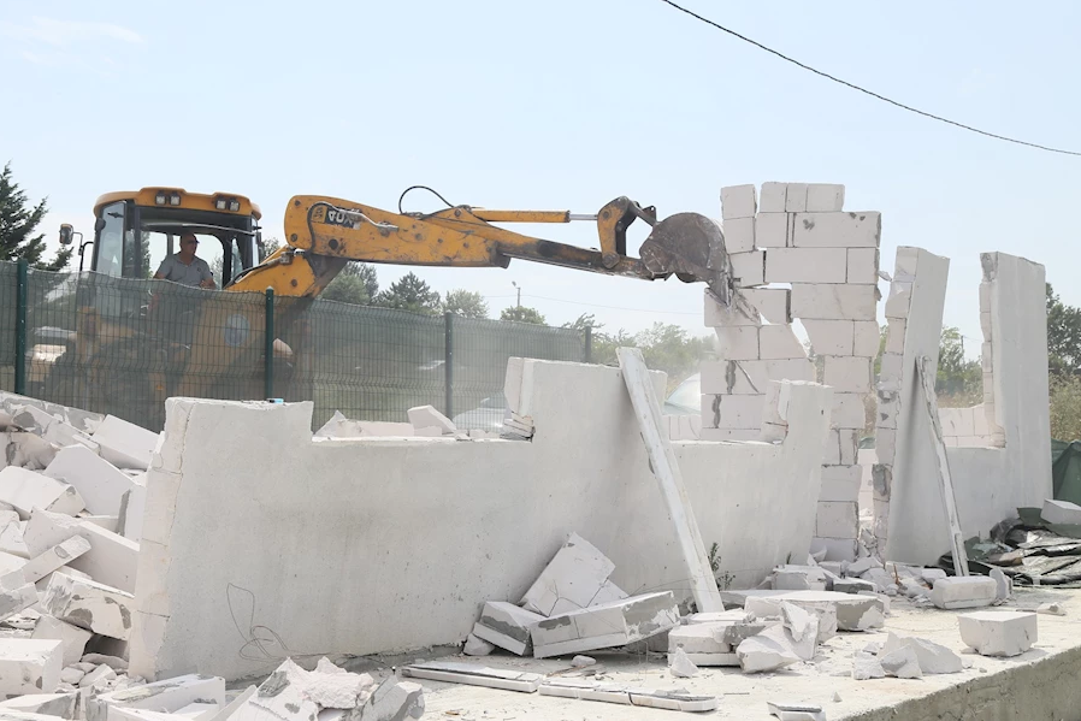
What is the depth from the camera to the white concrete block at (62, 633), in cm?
595.7
